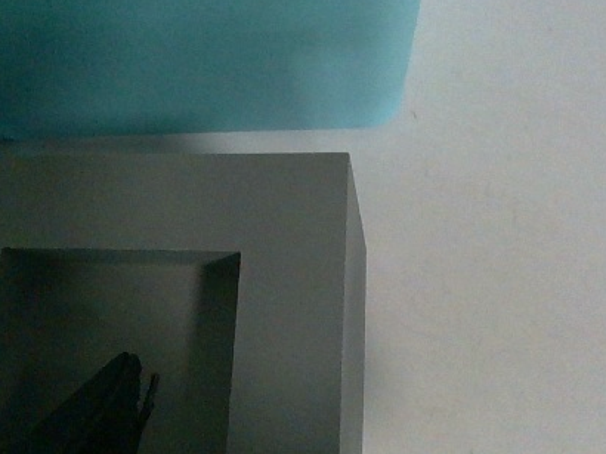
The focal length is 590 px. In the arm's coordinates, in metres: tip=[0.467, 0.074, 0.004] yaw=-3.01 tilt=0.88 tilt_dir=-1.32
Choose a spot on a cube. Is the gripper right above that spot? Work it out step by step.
Cube: at (293, 309)
Where the gripper would land: (354, 361)
Error right in the picture ≈ -0.011 m
Error up in the picture ≈ 0.010 m
Picture right, in the arm's axes = (cos(yaw), sin(yaw)) = (cos(-3.01), sin(-3.01)) = (-0.991, -0.131)
Picture up, in the arm's axes = (-sin(yaw), cos(yaw)) = (0.131, -0.991)
Move = error right · picture right + error up · picture up = -0.011 · (-0.991, -0.131) + 0.010 · (0.131, -0.991) = (0.012, -0.008) m
New position = tip + move = (0.467, 0.074) + (0.012, -0.008) = (0.479, 0.066) m
Length of the move = √(0.012² + (-0.008)²) = 0.014 m
Lined up (within 0.02 m)? 0.014 < 0.02, so yes
